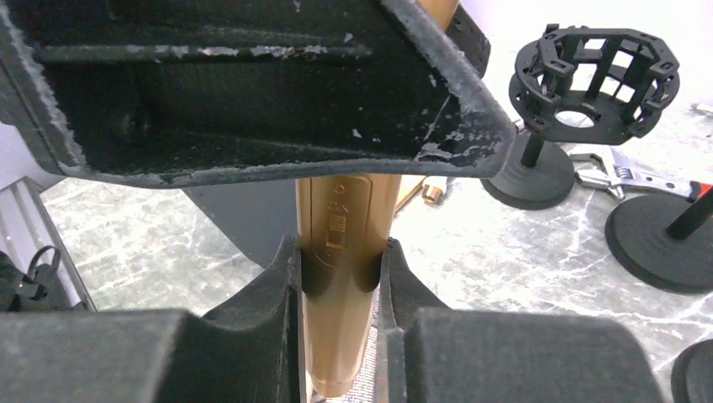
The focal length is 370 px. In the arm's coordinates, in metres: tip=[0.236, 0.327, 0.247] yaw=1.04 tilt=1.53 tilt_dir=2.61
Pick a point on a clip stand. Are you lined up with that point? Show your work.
Clip stand: pixel (659, 227)
Where the gripper would land if it went straight down: (390, 377)
Offset right in the image ≈ 0.283 m
Offset up in the image ≈ 0.128 m
Image right, in the arm's axes = (cos(yaw), sin(yaw)) = (cos(1.04), sin(1.04)) = (0.506, 0.862)
Image up, in the arm's axes = (-sin(yaw), cos(yaw)) = (-0.862, 0.506)
Move = offset right · image right + offset up · image up = 0.283 · (0.506, 0.862) + 0.128 · (-0.862, 0.506) = (0.033, 0.309) m
Target = tip + move = (0.236, 0.327) + (0.033, 0.309) = (0.269, 0.636) m
Distance to move = √(0.033² + 0.309²) = 0.311 m
Lined up (within 0.02 m)? 0.311 ≥ 0.02, so no
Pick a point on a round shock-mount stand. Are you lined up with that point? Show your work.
Round shock-mount stand: pixel (533, 184)
Where the gripper would land if it went straight down: (390, 377)
Offset right in the image ≈ 0.176 m
Offset up in the image ≈ 0.195 m
Image right, in the arm's axes = (cos(yaw), sin(yaw)) = (cos(1.04), sin(1.04)) = (0.506, 0.862)
Image up, in the arm's axes = (-sin(yaw), cos(yaw)) = (-0.862, 0.506)
Move = offset right · image right + offset up · image up = 0.176 · (0.506, 0.862) + 0.195 · (-0.862, 0.506) = (-0.079, 0.250) m
Target = tip + move = (0.236, 0.327) + (-0.079, 0.250) = (0.157, 0.577) m
Distance to move = √((-0.079)² + 0.250²) = 0.262 m
Lined up (within 0.02 m)? 0.262 ≥ 0.02, so no
